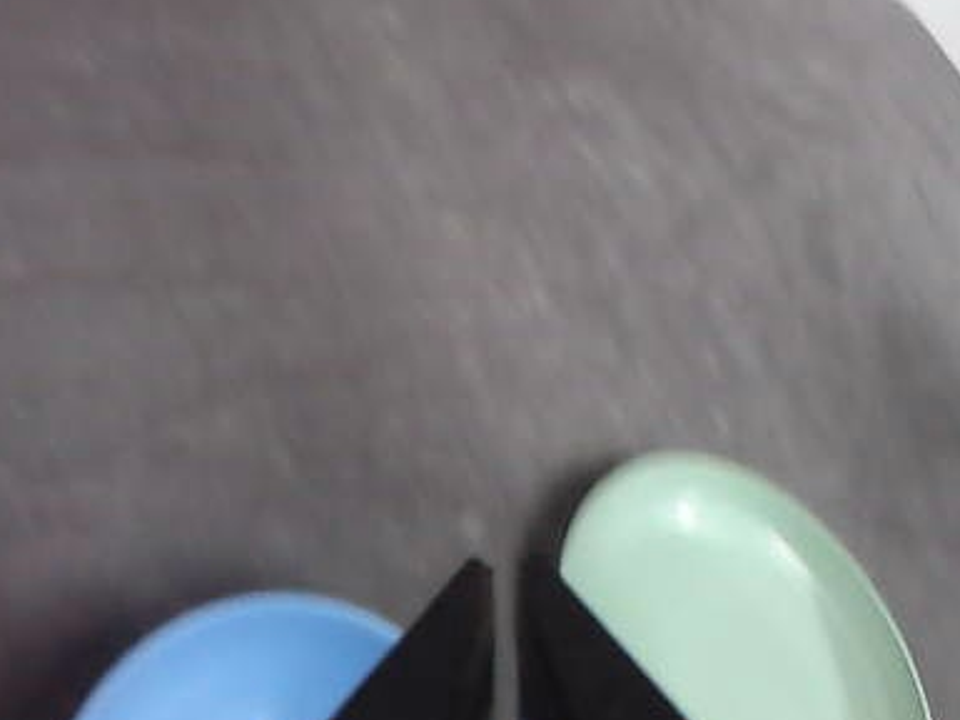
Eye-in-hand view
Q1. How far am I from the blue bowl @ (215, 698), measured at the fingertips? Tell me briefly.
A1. Around 263 millimetres to the blue bowl.

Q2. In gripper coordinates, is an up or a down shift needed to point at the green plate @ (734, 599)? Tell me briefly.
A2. Go down.

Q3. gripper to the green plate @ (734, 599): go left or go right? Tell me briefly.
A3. Right.

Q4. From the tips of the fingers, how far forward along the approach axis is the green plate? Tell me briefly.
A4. About 337 millimetres along the axis.

